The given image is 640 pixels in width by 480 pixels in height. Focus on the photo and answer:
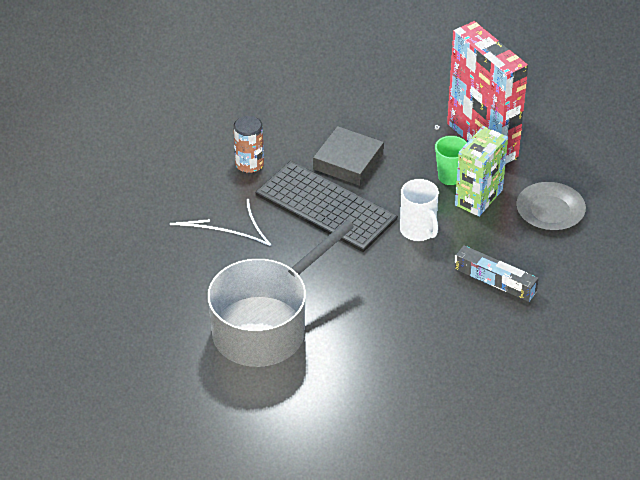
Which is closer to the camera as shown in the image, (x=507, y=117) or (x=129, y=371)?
(x=129, y=371)

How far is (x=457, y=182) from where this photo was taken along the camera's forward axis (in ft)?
12.46

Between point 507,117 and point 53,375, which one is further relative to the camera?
point 507,117

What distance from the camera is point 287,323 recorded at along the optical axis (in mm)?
3454

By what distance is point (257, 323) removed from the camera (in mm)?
3597

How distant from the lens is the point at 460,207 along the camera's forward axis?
3.84 m

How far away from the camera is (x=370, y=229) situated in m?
3.77

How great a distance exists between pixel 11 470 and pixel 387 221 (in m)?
1.00

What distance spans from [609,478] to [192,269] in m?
1.01

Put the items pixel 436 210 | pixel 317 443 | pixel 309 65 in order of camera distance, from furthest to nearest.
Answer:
1. pixel 309 65
2. pixel 436 210
3. pixel 317 443

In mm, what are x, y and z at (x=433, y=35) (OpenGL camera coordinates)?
(283, 509, -4274)

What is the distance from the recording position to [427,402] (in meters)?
3.45

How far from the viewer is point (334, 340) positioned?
3568mm

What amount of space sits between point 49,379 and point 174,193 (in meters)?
0.59

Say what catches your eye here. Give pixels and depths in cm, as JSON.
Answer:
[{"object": "keyboard", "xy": [326, 205], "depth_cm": 382.6}, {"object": "cup", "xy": [448, 158], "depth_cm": 382.3}]

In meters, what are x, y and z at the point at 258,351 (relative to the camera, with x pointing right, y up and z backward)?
(-0.125, -0.226, -3.483)

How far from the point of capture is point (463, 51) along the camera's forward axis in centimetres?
384.4

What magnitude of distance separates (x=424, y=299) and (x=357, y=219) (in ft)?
0.87
